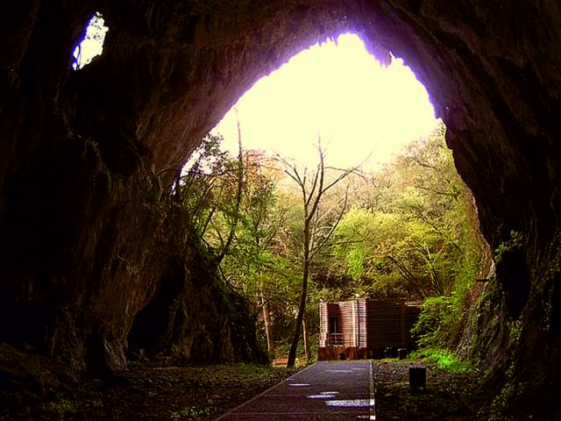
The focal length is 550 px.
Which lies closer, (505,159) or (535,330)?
(535,330)

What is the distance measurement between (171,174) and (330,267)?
1758 cm

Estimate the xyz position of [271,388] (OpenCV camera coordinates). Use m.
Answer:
(-0.16, 3.17, 9.83)

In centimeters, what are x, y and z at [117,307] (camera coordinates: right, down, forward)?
(-371, 220, 1248)

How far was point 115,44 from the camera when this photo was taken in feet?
40.9

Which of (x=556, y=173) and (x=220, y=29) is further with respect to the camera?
(x=220, y=29)

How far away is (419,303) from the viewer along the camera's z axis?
25266mm

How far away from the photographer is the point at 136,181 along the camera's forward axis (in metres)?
12.3

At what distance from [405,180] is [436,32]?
2318 centimetres

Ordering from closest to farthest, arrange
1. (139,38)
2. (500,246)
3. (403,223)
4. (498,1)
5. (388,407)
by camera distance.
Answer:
1. (498,1)
2. (388,407)
3. (500,246)
4. (139,38)
5. (403,223)

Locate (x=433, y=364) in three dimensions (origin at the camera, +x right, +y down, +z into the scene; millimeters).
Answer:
(4771, 4798, 17156)

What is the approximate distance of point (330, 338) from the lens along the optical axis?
27.6 m

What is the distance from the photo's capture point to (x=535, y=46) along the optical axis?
5.94 m

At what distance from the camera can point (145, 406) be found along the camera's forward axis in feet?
25.1

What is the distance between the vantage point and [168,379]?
11055 mm

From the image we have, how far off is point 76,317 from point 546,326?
8367 mm

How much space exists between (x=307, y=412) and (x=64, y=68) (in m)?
7.55

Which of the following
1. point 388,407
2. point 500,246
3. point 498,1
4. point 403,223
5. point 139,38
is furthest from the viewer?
point 403,223

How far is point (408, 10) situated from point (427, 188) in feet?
60.2

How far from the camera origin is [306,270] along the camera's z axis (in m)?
20.0

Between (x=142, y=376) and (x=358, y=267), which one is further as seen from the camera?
(x=358, y=267)

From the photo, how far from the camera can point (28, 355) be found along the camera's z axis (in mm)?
8797

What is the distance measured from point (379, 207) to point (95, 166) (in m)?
24.0
